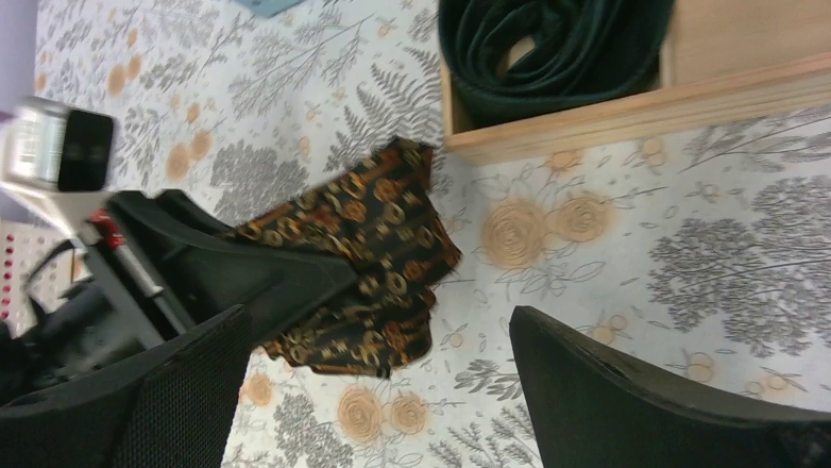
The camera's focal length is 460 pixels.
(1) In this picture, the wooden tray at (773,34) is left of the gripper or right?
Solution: right
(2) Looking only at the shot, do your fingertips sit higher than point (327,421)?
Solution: yes
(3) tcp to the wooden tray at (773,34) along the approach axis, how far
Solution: 14.3 cm
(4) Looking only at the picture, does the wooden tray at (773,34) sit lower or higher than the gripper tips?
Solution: higher
